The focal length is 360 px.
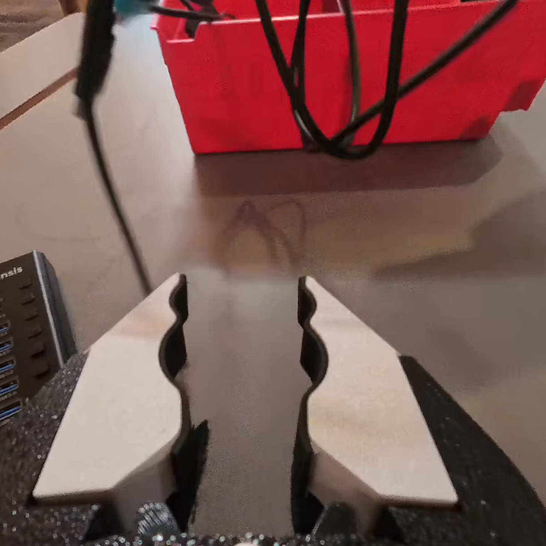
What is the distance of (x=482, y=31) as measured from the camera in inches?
8.28

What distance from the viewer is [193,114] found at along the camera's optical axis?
32.3cm

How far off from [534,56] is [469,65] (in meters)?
0.044

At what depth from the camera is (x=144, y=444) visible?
0.065 meters

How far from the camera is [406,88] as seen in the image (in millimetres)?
228

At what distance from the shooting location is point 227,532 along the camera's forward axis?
145 mm

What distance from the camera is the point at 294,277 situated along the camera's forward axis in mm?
249

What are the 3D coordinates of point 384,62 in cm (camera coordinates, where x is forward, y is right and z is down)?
(29.8, 7.9, -15.2)

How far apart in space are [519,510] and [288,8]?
0.505 meters

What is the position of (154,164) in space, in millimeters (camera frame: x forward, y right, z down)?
(345, -114, -98)

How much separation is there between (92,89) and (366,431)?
5.24 inches

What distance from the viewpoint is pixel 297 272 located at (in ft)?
0.827

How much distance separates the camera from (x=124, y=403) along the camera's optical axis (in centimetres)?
7.3

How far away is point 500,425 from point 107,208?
308 millimetres

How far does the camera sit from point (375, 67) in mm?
300

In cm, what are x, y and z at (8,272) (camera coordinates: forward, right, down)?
(21.9, -17.0, 0.1)

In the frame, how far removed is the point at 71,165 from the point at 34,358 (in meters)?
0.232
